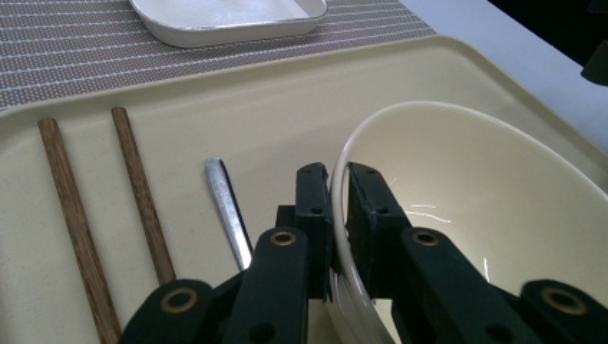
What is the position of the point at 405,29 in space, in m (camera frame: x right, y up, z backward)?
(0.104, 0.148, -0.322)

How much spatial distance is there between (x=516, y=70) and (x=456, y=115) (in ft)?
0.935

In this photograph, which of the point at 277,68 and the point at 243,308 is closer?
the point at 243,308

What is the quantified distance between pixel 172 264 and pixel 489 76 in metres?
0.317

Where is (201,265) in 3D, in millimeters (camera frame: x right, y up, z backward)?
(-43, -39, -130)

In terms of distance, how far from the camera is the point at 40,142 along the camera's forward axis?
141mm

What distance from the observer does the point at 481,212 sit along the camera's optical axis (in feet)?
0.476

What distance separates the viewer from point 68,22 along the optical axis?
0.194 m

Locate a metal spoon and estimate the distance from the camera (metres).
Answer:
(230, 211), 0.146 metres

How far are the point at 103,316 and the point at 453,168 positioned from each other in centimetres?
15.3

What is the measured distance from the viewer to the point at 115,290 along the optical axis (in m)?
0.116

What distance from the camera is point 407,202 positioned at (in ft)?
0.525

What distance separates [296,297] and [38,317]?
0.107 meters

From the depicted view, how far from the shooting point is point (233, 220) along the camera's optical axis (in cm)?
14.4

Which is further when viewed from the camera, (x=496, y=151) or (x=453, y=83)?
(x=453, y=83)

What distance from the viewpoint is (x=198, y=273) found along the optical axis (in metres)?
0.128

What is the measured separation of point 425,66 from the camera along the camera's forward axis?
28.2 centimetres
